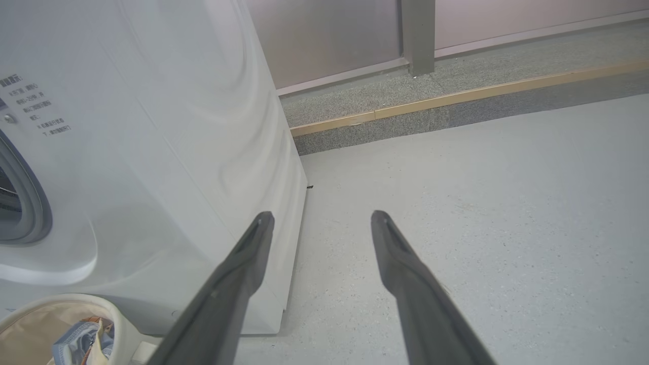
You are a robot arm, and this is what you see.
Q: Tell me how far into the scene the pale wall @ [330, 35] sits, measured from the camera.
A: 105.1 centimeters.
Q: Estimate the camera's range to the big white washing machine @ [152, 152].
A: 23.3 centimeters.
Q: The spot at [96, 192] is how far from the camera?
A: 22.8 centimeters.
